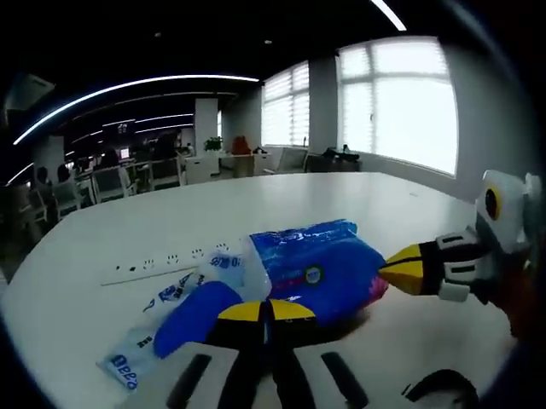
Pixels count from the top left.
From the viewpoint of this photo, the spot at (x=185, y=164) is 2.47m away.
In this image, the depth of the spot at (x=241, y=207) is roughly 0.50m.
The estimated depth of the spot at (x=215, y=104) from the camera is 4.71m.
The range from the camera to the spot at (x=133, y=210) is 0.48m.
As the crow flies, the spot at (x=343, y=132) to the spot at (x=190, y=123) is 4.57m.
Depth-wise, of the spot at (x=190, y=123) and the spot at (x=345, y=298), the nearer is the spot at (x=345, y=298).
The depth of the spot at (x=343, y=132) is 2.25m.
